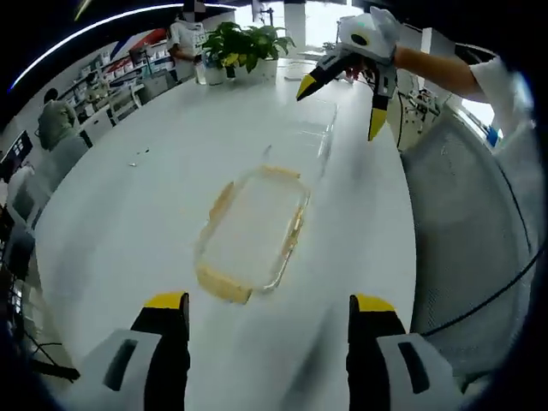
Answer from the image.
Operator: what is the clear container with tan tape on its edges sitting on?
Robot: it's sitting on the white table.
Operator: what is distance of the surface at x=277, y=294 to the camera
Round it.
Robot: It's roughly 18 cm from the lens.
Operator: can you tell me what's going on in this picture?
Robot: a wide-angle view from a gripper shows a white table with a clear, tape-edged container on it, some green plants at the far end, and a person's arm by another yellow-tipped gripper in what looks like an office.
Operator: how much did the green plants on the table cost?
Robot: can't tell from a photo.
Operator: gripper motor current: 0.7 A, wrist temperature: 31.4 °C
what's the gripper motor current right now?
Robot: the gripper motor current is 0.7 A.
